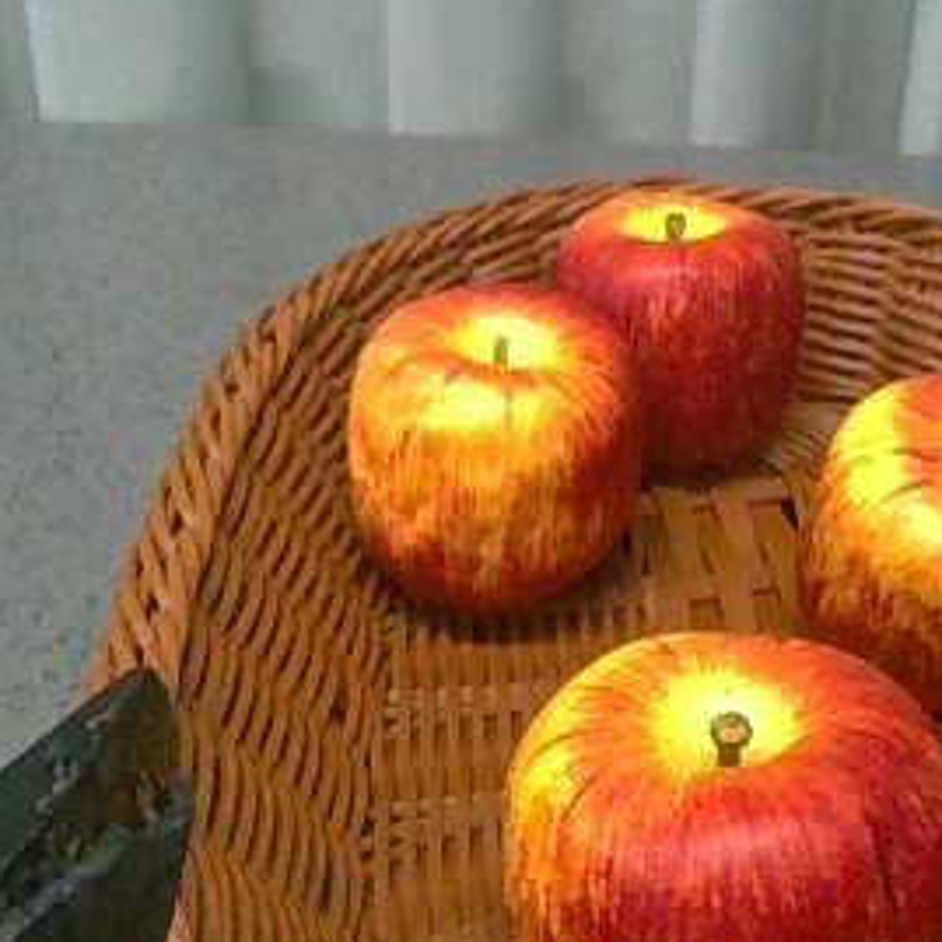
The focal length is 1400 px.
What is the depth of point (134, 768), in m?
0.087
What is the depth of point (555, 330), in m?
0.315
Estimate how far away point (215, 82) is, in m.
0.673
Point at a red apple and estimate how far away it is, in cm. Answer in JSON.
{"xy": [492, 400], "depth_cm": 29.4}
